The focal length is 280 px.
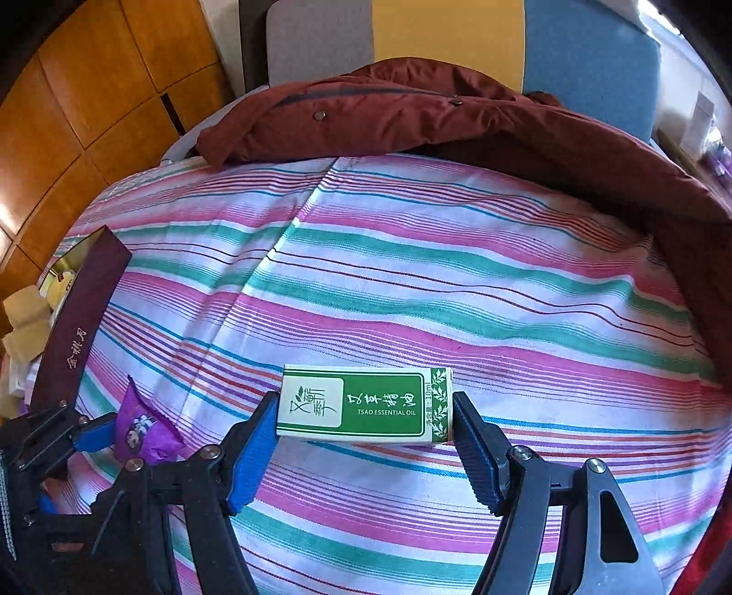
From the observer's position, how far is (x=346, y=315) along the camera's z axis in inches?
6.13

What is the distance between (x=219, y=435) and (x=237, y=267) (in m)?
0.118

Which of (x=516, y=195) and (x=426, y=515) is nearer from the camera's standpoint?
(x=426, y=515)

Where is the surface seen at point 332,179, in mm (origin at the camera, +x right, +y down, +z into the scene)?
(-27, -121, 218)

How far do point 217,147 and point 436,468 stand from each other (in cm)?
33.9

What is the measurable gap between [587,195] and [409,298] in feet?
0.680

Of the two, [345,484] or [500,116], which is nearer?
[345,484]

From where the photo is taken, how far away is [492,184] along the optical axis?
0.199 meters

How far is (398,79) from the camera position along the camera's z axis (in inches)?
9.47

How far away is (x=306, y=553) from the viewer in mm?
98

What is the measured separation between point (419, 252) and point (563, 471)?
0.144 m

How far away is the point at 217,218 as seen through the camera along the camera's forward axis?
0.223 m

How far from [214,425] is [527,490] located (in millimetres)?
147

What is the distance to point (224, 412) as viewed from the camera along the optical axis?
0.135 m

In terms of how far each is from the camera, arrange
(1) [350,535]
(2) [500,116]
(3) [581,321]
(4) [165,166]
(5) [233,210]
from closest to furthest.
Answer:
1. (1) [350,535]
2. (3) [581,321]
3. (2) [500,116]
4. (5) [233,210]
5. (4) [165,166]

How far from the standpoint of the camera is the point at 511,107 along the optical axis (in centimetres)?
15.6

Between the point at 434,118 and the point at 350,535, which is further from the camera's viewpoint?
the point at 434,118

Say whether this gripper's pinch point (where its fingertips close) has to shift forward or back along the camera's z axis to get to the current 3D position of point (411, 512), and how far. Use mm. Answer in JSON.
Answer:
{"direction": "back", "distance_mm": 24}

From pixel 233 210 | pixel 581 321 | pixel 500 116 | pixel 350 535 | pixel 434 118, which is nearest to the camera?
pixel 350 535

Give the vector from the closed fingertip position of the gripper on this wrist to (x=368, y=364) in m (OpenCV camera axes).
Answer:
(0.001, -0.015, 0.011)

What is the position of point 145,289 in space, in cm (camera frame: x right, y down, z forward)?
(-19.8, -2.9, 19.7)

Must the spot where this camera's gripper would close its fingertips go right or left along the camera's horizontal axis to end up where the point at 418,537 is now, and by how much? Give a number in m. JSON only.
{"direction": "right", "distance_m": 0.023}

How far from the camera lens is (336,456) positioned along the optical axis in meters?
0.121

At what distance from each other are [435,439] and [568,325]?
0.105m

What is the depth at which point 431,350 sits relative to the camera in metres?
0.140

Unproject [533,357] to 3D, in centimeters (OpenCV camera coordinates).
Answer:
(8.9, 1.9, 12.9)

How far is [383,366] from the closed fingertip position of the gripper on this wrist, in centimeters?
1.9
